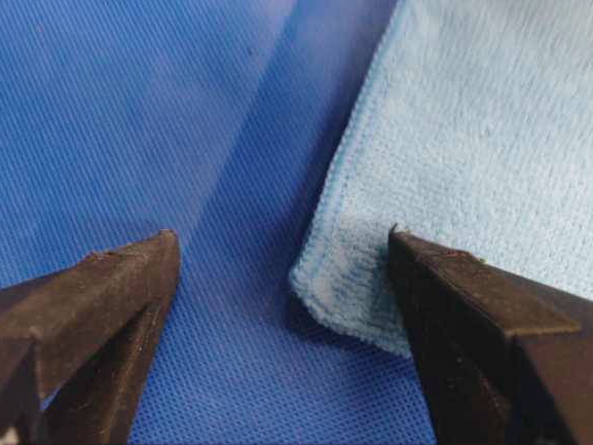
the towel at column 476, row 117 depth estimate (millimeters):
176
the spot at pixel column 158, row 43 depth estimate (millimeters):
170
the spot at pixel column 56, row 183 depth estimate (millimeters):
164
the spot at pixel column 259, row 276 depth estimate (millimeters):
165
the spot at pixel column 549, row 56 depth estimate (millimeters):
177
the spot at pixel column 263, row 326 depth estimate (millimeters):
162
